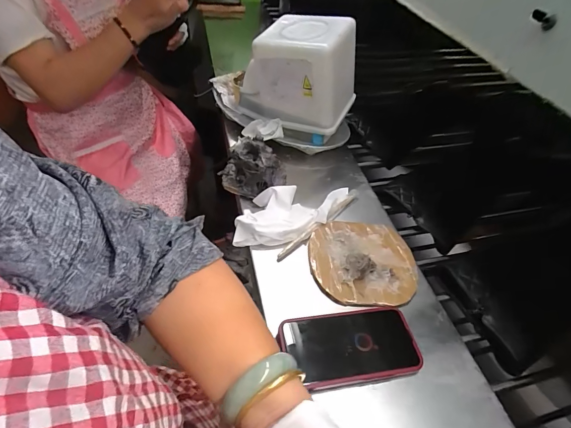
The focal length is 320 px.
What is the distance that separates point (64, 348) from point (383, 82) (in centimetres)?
63.2

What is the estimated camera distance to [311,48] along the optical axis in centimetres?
52.3

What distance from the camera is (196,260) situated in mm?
291

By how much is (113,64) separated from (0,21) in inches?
7.53

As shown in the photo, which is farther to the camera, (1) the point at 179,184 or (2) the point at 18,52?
(1) the point at 179,184

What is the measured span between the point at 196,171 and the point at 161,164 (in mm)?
377

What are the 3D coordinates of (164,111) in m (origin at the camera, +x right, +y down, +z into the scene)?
(-0.387, -0.330, 1.040)

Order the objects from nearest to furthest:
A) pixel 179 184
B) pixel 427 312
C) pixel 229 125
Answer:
1. pixel 427 312
2. pixel 229 125
3. pixel 179 184

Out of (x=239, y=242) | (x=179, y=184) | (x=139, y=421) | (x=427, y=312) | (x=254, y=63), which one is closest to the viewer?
(x=139, y=421)

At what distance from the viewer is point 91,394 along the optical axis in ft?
0.532

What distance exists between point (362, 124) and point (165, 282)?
0.598 metres

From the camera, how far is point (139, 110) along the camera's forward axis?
3.025 feet

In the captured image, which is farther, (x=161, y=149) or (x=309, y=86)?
(x=161, y=149)

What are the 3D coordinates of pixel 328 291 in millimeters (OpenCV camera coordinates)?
(58, 105, 436)

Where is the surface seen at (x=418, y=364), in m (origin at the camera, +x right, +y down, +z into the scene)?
(0.151, 0.171, 0.369)

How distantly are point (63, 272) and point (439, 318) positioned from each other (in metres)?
0.419

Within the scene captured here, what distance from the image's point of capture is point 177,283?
0.912ft

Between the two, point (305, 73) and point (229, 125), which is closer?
point (305, 73)

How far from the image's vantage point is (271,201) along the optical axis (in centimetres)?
51.2

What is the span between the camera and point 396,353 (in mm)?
376

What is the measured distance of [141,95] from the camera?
0.930 metres

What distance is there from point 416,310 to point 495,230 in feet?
1.377

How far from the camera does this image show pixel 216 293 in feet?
0.926
